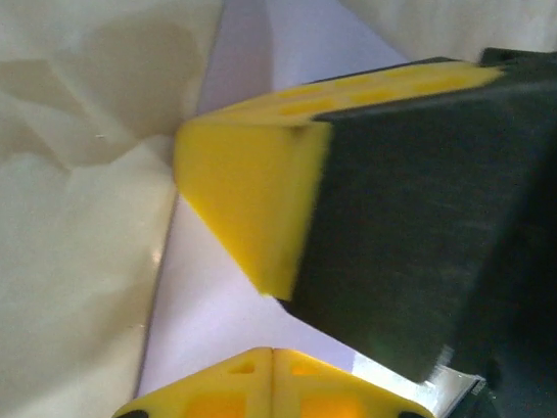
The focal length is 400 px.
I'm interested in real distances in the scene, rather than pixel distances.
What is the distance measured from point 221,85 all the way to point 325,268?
5.2cm

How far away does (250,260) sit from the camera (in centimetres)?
7.5

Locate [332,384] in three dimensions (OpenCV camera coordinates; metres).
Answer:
(0.010, 0.032, 0.072)

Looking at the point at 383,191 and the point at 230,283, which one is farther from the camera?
the point at 230,283

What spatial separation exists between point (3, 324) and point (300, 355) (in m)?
0.059

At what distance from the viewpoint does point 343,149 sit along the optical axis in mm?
61

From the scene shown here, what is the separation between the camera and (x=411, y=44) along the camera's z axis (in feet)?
0.482

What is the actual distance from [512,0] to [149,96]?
0.645 ft

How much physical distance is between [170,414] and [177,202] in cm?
4.8

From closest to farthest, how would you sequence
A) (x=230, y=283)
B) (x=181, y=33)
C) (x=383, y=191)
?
(x=383, y=191) → (x=181, y=33) → (x=230, y=283)

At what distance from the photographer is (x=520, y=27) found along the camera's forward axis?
8.49 inches

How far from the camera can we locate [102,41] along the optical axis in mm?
74

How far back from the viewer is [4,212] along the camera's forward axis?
0.070m

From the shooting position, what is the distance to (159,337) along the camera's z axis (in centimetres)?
10.3

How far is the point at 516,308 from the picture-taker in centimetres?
7.5

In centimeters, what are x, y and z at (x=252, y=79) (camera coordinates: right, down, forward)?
(-0.6, -3.2, 10.1)

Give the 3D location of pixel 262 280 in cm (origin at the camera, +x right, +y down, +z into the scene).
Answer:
(-0.3, 1.3, 7.3)

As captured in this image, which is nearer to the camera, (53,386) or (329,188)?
(329,188)

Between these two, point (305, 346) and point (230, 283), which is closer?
point (230, 283)

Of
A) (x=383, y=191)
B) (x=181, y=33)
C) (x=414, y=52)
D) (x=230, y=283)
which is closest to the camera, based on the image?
(x=383, y=191)

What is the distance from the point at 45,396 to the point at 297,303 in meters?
0.061

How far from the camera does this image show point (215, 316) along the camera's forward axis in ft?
0.380
